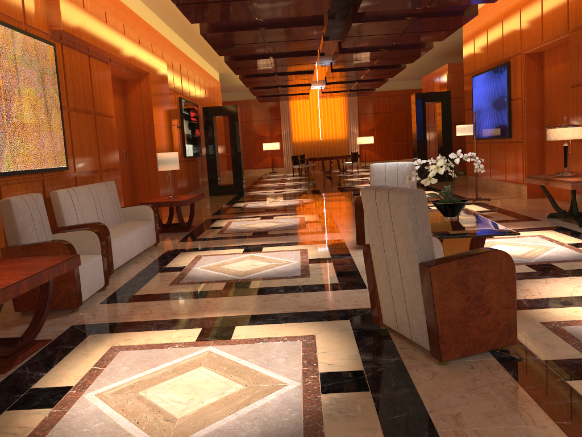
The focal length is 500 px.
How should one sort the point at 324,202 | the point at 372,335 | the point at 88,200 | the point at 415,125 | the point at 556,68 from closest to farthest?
the point at 372,335
the point at 88,200
the point at 556,68
the point at 324,202
the point at 415,125

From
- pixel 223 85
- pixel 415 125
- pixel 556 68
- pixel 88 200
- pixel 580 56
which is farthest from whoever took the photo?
pixel 223 85

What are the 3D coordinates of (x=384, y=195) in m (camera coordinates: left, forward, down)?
(-0.53, 2.87, -0.02)

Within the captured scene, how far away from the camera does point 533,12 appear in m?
8.55

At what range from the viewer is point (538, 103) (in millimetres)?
9162

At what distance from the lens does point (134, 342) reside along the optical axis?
3.36 meters

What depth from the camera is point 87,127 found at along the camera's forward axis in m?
6.69

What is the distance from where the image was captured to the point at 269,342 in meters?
3.22

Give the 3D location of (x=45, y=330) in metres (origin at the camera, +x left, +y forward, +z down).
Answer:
(1.82, 3.72, 0.98)

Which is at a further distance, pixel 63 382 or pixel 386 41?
pixel 386 41

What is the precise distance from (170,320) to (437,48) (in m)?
15.3

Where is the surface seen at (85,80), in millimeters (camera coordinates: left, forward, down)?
(2739, 6713, -1569)

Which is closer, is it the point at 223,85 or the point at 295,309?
the point at 295,309

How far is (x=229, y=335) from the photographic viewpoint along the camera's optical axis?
3382 millimetres

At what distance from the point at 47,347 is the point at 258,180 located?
54.8ft

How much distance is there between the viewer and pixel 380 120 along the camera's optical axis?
25.4 m

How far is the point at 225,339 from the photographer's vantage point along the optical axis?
3315 millimetres

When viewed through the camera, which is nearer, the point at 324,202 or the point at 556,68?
the point at 556,68

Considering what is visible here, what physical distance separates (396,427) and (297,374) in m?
0.70

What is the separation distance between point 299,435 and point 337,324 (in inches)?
52.5

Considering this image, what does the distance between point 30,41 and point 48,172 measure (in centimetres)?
139

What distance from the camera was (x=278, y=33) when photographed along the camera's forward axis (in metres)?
9.07

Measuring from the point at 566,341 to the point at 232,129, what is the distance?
11.9 meters
